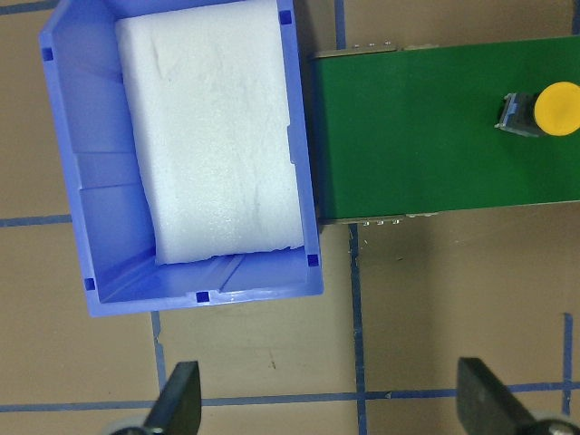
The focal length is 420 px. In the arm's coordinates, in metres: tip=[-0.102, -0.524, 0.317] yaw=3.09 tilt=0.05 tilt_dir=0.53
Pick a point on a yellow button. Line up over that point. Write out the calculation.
Yellow button: at (556, 110)
Where the gripper would land: (317, 260)
Gap right in the image ≈ 0.185 m
Gap up in the image ≈ 0.117 m
Image right, in the arm's axes = (cos(yaw), sin(yaw)) = (cos(3.09), sin(3.09)) = (-0.999, 0.052)
Image up, in the arm's axes = (-sin(yaw), cos(yaw)) = (-0.052, -0.999)
Move = gap right · image right + gap up · image up = 0.185 · (-0.999, 0.052) + 0.117 · (-0.052, -0.999) = (-0.191, -0.107) m
Goal = tip + move = (-0.102, -0.524) + (-0.191, -0.107) = (-0.293, -0.631) m
Distance to move = √((-0.191)² + (-0.107)²) = 0.219 m
Lined up already (within 0.02 m)? 0.219 ≥ 0.02, so no
